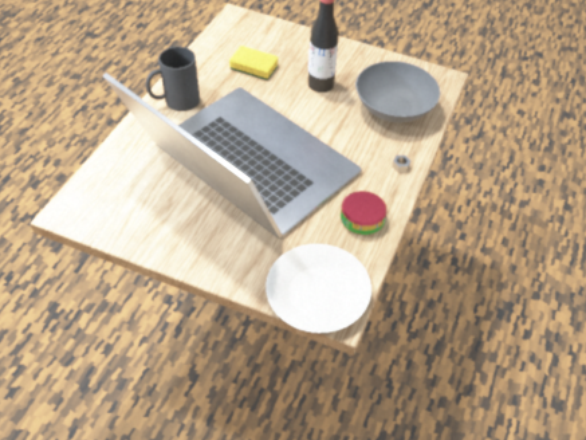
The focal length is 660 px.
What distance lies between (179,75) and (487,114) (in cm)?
140.2

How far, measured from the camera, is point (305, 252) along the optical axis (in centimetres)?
116.2

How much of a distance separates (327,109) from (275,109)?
11.3 cm

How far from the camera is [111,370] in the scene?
1.716 m

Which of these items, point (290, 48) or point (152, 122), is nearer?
point (152, 122)

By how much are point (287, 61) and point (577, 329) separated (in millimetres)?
1094

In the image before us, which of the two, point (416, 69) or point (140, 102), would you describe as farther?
point (416, 69)

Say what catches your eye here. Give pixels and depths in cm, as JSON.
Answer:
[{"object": "plate", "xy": [318, 287], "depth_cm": 113.3}, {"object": "can", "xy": [364, 212], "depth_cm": 120.1}, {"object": "bottle", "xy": [323, 44], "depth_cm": 136.3}, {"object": "bowl", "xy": [397, 90], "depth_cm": 146.3}]

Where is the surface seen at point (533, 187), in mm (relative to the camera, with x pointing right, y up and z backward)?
(798, 110, -2155)

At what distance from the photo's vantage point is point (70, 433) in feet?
5.288

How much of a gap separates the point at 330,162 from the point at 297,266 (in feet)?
0.846

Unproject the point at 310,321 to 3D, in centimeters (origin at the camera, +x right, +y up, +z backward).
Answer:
(2.9, -16.6, -108.5)

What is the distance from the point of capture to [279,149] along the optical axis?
133.0 centimetres

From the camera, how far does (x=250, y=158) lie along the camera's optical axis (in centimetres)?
131.1

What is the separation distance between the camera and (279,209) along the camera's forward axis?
1230 millimetres

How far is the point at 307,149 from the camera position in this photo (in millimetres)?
1332

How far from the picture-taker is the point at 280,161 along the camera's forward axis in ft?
4.289

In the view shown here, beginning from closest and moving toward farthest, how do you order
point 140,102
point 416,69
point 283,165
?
point 140,102, point 283,165, point 416,69
